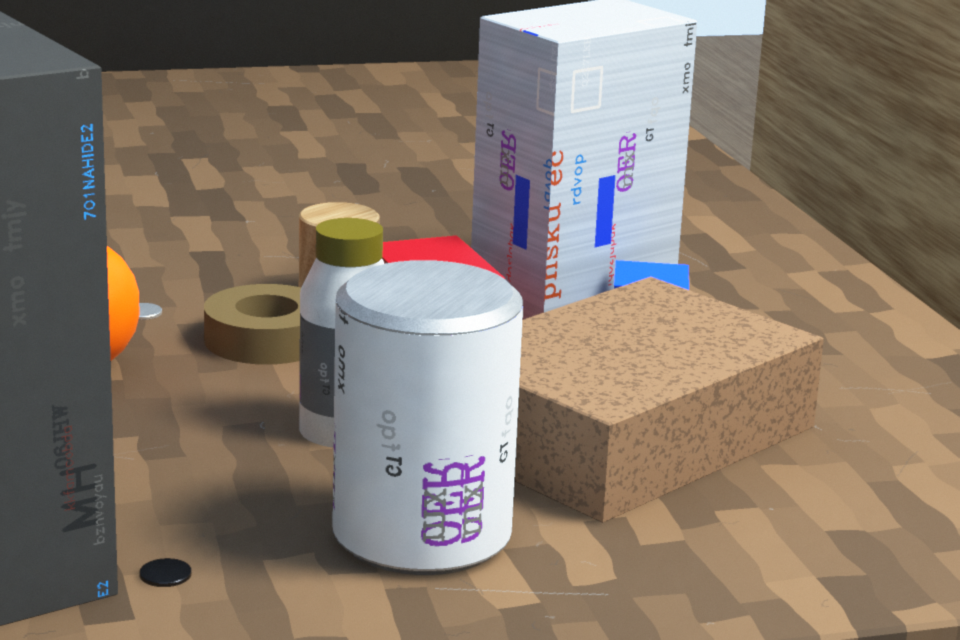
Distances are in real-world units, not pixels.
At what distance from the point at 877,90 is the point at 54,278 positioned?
892 millimetres

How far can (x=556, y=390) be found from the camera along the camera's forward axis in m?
0.856

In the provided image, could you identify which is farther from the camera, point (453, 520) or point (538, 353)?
point (538, 353)

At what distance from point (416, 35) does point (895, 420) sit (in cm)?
70.6

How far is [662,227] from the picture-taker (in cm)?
106.0

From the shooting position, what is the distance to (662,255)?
3.499 feet

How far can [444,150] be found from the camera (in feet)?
4.409

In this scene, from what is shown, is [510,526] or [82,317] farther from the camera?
[510,526]

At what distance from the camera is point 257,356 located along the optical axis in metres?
0.987

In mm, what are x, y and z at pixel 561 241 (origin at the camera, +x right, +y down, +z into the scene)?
(42, -40, 1015)

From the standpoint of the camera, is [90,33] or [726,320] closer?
[726,320]

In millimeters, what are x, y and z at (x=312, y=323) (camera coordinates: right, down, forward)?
(-75, 2, 886)

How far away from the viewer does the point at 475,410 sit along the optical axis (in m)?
0.770

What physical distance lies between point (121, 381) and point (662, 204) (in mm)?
300

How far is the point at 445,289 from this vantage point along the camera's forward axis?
78.5 cm

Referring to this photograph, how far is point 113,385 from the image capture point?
0.957 metres

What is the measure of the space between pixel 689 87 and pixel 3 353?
1.486ft
